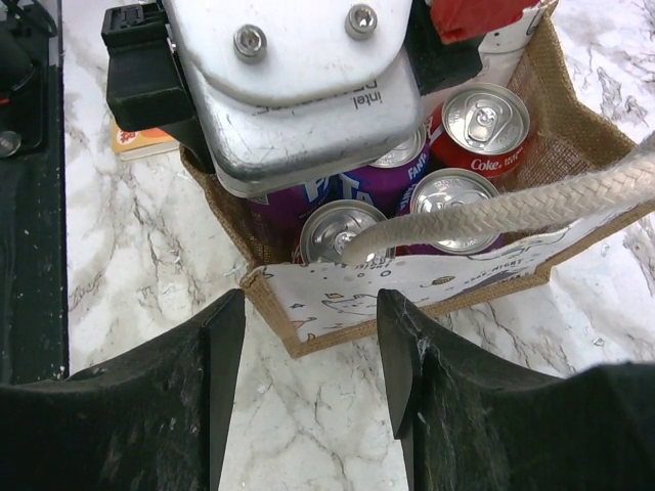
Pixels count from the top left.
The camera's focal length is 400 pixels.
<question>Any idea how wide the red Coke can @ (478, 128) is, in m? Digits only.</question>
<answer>0.059</answer>
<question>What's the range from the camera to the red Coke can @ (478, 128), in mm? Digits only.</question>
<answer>247</answer>
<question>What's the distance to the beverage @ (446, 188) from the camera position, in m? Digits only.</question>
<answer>0.236</answer>
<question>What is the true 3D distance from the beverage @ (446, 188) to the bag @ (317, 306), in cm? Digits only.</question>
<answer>10.2</answer>
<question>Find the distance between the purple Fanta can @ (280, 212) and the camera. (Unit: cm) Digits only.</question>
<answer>23.8</answer>
